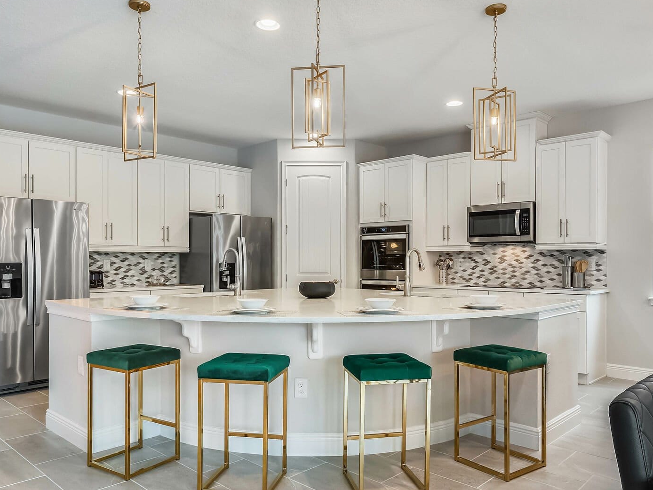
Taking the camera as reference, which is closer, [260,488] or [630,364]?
[260,488]

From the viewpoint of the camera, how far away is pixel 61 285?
14.6 feet

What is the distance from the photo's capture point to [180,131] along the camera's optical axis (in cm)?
576

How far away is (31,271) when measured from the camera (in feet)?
14.1

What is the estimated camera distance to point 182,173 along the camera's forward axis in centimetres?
573

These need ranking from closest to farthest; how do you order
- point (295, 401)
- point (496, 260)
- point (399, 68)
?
1. point (295, 401)
2. point (399, 68)
3. point (496, 260)

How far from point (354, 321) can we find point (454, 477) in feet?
3.26

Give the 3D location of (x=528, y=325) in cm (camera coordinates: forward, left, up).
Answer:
(303, -122, -49)

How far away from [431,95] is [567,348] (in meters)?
2.42

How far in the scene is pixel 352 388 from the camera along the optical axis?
2854mm

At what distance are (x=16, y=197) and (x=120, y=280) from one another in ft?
4.78

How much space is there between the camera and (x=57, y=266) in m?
4.44

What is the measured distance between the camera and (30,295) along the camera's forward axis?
426 centimetres

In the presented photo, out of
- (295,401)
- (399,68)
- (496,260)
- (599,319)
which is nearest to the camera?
(295,401)

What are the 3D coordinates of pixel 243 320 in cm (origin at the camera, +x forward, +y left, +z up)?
(238, 39, -36)

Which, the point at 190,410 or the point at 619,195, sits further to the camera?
the point at 619,195

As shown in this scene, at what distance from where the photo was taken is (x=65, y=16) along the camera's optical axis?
2.98 m

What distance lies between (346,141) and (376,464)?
163 inches

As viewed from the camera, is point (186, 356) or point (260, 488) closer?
point (260, 488)

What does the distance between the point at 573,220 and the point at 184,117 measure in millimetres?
3961

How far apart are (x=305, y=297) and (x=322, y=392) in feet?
2.89

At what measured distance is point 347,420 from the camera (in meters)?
2.73

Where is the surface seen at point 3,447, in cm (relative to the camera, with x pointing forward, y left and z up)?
(295, 192, -120)
